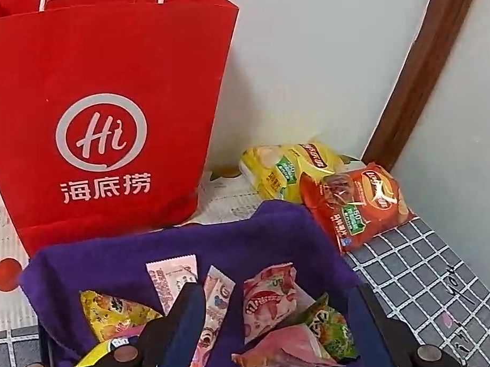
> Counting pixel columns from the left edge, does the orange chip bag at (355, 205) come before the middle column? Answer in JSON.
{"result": "no"}
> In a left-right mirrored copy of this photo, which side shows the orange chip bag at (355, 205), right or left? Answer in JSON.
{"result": "left"}
